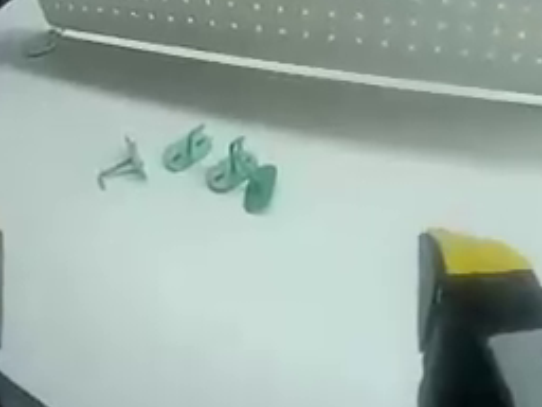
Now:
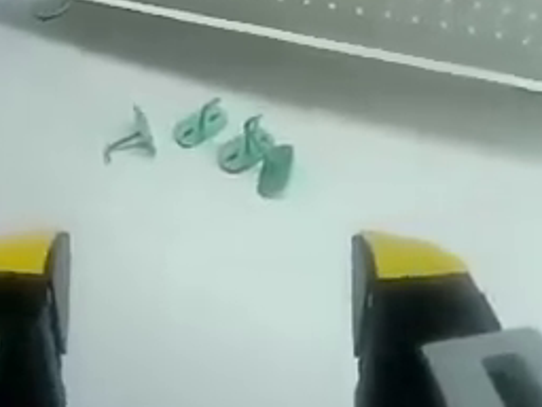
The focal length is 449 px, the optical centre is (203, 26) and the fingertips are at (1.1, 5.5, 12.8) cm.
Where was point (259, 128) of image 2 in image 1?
[243, 150]
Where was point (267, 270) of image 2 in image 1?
[257, 281]
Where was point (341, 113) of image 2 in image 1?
[322, 133]
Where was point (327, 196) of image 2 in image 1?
[311, 210]
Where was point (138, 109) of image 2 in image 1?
[129, 137]
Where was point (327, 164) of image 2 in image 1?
[310, 181]
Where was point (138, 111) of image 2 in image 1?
[129, 139]
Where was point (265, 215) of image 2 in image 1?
[252, 231]
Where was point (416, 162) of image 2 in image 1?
[393, 174]
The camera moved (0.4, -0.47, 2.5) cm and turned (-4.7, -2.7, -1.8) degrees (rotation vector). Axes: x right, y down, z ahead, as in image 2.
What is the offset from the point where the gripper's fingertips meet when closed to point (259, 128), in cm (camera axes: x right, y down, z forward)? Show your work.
In image 1: (243, 150)
Lens distortion: too large to triangulate
Estimated depth ~ 35.5 cm
Right of the camera ~ 4.5 cm
Down from the camera ~ 8.2 cm
Offset = (right, down, depth) - fingertips = (4.5, 8.2, 35.5) - (1.1, 5.5, 12.8) = (3.4, 2.7, 22.7) cm
If I closed now, would that point be between the fingertips? no
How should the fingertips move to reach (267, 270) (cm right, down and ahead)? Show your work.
In image 1: (257, 281)
Lens distortion: too large to triangulate
Estimated depth ~ 25.7 cm
Right of the camera ~ 4.2 cm
Down from the camera ~ 15.7 cm
Offset = (right, down, depth) - fingertips = (4.2, 15.7, 25.7) - (1.1, 5.5, 12.8) = (3.1, 10.2, 12.9) cm
If I closed now, would that point be between the fingertips? no
